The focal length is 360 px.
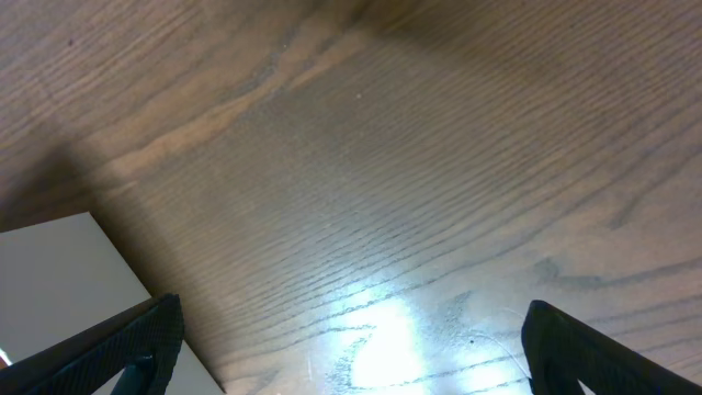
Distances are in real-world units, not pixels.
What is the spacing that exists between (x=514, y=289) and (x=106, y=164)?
317mm

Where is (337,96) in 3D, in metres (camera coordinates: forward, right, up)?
(0.241, -0.007, 0.068)

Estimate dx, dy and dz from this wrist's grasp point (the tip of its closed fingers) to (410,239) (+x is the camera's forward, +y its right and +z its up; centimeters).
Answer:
(15.4, 4.4, 0.4)

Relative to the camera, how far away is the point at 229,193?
0.866 ft

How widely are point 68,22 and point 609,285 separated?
0.42 meters

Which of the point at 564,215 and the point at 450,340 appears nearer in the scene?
the point at 564,215

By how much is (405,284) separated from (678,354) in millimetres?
183

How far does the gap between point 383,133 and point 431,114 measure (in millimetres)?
34

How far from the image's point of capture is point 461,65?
226 millimetres

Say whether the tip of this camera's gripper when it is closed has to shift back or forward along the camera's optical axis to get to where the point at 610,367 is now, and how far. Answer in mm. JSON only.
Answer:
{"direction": "back", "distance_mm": 31}

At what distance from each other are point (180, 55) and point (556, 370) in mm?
278

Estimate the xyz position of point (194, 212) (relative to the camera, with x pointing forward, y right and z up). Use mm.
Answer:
(271, -117, -12)

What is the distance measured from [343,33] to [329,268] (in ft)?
0.53

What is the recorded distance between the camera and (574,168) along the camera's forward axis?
0.23m

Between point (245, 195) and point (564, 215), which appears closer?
point (564, 215)

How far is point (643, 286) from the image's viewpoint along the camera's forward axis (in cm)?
23.0

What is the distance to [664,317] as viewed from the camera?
23.1 centimetres

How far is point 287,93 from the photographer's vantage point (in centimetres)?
24.6

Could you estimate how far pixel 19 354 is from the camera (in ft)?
0.64

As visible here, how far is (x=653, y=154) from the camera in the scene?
21.7 cm

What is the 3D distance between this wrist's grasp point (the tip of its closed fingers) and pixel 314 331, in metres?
0.19

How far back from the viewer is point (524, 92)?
0.732 ft

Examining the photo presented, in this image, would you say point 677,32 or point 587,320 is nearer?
point 677,32

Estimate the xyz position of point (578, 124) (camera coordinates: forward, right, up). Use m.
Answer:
(0.221, 0.145, 0.045)

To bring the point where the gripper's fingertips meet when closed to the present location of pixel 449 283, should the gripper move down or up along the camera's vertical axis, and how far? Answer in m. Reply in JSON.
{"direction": "down", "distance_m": 0.027}
